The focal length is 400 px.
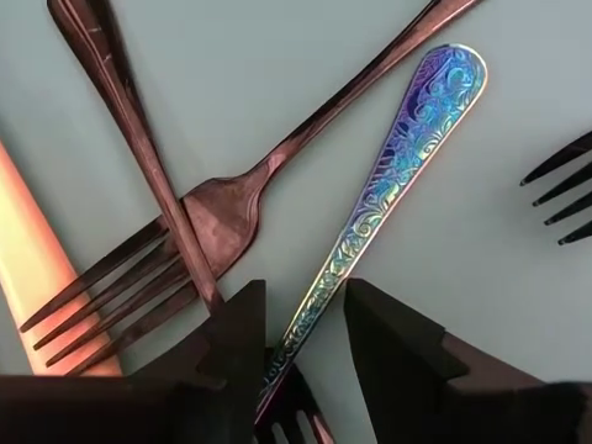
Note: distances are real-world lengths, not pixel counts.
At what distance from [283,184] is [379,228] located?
0.030 metres

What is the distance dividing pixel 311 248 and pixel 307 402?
0.133 feet

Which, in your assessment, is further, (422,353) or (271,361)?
(271,361)

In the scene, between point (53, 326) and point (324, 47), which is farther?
point (324, 47)

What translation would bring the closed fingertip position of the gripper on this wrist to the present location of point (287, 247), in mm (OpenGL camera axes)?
(-5, 13, -2)

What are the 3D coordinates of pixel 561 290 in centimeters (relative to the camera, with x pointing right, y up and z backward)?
(7.1, -1.8, -11.1)

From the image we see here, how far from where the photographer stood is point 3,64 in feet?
0.401

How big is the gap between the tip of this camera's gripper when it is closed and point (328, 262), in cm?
1.1

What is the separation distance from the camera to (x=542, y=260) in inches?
4.41

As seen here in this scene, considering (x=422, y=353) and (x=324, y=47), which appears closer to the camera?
(x=422, y=353)

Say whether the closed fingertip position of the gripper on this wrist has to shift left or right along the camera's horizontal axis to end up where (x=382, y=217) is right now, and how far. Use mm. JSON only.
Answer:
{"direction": "right", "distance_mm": 22}

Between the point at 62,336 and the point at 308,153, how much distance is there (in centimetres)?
8.4

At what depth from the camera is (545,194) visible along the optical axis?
0.114 m

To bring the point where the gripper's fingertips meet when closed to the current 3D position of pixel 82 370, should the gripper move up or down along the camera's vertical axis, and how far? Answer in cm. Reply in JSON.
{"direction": "down", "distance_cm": 1.8}

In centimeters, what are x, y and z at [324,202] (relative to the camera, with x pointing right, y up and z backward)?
(0.8, 0.5, -11.4)

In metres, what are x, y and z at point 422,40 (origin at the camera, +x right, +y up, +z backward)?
(0.038, 0.055, -0.123)

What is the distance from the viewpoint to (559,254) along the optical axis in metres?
0.112

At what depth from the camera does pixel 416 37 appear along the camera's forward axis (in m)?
0.123

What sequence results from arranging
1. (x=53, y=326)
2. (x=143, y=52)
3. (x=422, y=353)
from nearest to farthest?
(x=422, y=353) → (x=53, y=326) → (x=143, y=52)

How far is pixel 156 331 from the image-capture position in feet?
0.349

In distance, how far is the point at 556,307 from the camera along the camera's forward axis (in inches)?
4.33

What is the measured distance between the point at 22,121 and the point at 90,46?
0.105ft

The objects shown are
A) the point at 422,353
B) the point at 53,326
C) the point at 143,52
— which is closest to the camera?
the point at 422,353

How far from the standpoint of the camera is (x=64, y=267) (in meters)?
0.106

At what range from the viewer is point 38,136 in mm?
118

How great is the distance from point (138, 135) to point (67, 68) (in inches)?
1.39

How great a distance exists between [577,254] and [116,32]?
150 millimetres
